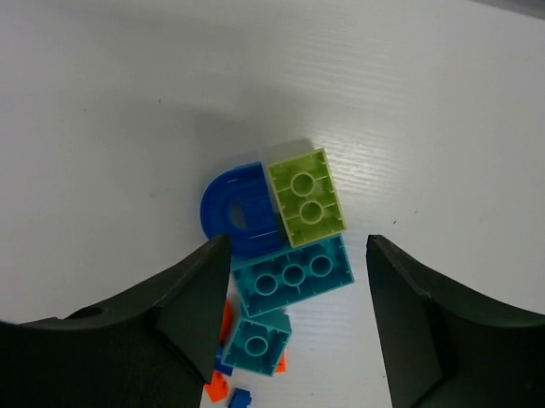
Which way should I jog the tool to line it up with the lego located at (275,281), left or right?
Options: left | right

left

